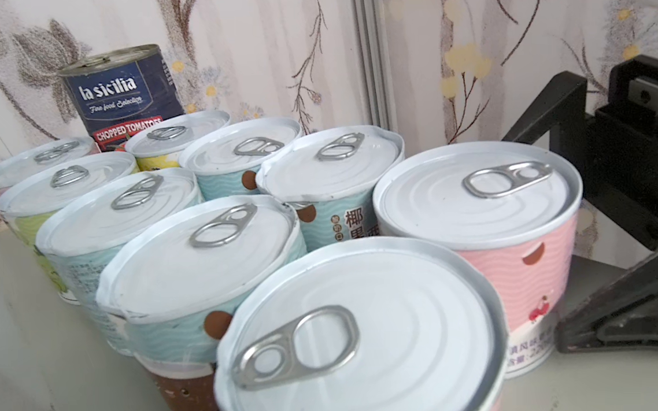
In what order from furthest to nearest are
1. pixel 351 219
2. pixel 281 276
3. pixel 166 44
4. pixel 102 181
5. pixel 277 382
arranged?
pixel 166 44 > pixel 102 181 > pixel 351 219 > pixel 281 276 > pixel 277 382

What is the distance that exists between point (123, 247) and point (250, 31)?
0.560m

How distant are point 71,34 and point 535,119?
51.4 cm

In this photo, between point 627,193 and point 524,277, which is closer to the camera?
point 524,277

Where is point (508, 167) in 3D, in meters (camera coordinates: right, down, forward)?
(0.070, -0.013, 0.148)

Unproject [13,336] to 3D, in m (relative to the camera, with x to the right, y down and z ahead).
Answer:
(-0.371, 0.148, 0.474)

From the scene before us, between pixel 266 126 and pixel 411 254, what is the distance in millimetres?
167

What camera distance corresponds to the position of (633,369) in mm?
128

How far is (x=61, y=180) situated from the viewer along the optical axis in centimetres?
25.4

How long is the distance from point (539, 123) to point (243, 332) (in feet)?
0.509

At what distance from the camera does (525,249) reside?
0.116m

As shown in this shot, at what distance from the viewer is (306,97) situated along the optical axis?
2.460 feet

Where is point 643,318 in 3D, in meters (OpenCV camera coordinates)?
(0.109, 0.037, 0.122)

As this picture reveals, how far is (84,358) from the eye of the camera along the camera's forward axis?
8.02 inches

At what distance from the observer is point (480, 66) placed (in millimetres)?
688

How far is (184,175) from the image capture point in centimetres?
22.0

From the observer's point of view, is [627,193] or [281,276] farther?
[627,193]

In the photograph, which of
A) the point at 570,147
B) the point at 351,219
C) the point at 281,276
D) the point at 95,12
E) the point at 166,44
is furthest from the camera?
the point at 166,44

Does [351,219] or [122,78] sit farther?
[122,78]

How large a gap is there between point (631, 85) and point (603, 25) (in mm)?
487

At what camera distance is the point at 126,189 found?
0.715 feet

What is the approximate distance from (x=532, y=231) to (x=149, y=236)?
143 millimetres

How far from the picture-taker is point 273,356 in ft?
0.305
